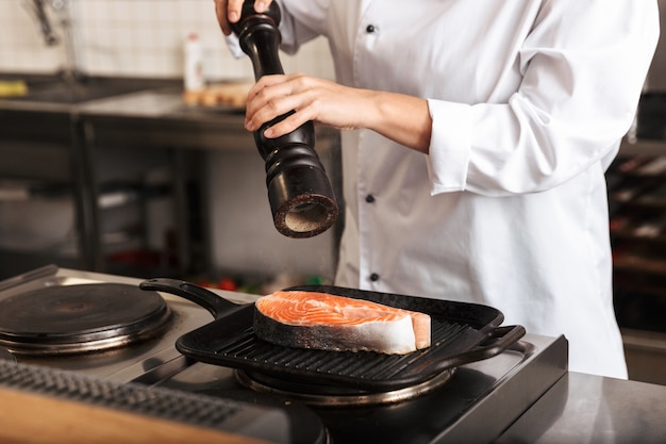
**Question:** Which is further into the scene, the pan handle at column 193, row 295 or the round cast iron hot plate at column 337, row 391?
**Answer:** the pan handle

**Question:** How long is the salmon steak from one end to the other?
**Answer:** roughly 0.18 meters

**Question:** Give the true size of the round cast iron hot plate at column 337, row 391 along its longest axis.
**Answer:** roughly 0.21 meters

